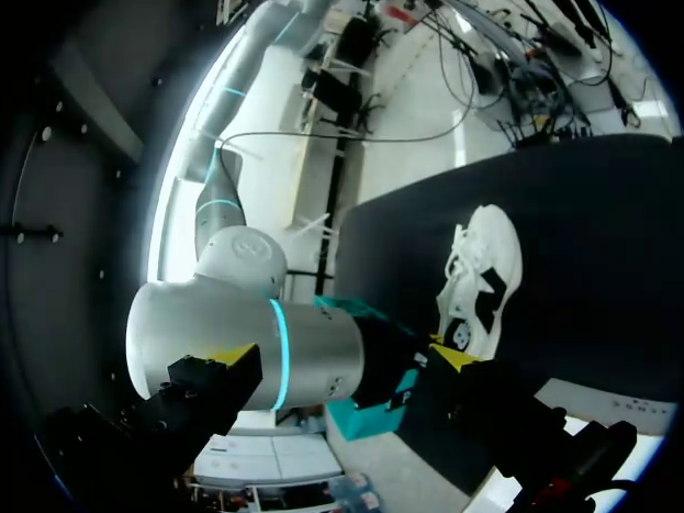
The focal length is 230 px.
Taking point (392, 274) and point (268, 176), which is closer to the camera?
point (392, 274)

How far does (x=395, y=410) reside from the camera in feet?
1.566

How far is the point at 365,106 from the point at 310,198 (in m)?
1.601

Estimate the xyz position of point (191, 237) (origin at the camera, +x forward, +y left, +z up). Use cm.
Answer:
(268.1, 204.9, 26.3)

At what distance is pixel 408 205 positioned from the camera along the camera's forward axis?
628mm

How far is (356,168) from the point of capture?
9.801 ft

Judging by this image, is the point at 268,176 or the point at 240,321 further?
the point at 268,176

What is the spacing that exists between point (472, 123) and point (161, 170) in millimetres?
3367

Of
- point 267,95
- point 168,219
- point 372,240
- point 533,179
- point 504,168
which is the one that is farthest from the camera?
point 267,95

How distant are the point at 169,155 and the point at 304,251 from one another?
2.410 meters

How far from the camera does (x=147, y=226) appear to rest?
6.999ft

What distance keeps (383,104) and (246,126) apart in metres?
1.995

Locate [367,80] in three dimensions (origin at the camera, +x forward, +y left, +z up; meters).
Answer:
(3.035, -0.407, 2.926)

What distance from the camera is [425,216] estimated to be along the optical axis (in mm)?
558

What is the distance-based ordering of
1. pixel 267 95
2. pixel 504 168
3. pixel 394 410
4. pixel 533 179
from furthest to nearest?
pixel 267 95, pixel 394 410, pixel 504 168, pixel 533 179

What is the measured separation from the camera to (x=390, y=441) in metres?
1.545

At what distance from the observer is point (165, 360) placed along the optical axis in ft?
0.336

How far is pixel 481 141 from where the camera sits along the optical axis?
116.5cm

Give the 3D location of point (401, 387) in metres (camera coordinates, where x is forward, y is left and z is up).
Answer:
(0.472, -0.139, -0.307)

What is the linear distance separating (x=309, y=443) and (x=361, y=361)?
3443 mm

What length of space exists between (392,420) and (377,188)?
2260mm

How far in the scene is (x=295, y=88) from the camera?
312.6 centimetres
